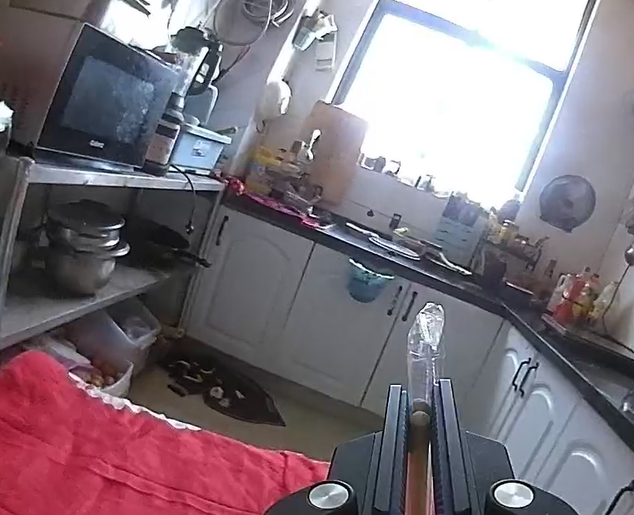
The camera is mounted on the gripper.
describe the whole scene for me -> It's a cluttered kitchen seen at a tilt, with white cabinets under a dark countertop and a bright window above. A metal shelf on the left holds a microwave and stacked pots, and a red cloth covers the lower left. The gripper is in the foreground at the bottom.
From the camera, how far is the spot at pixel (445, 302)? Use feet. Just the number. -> 6.1
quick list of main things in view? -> Microwave, pots, shelf, cabinets, window, cutting board, bottles, red cloth, gripper
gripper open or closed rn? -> Closed around a thin stick-like object
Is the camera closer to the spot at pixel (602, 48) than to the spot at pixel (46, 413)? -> No.
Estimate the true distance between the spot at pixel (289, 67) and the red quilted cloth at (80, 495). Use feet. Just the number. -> 7.3
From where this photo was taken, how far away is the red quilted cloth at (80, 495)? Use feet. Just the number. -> 1.3
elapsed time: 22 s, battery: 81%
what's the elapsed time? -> The elapsed time is 22 s.
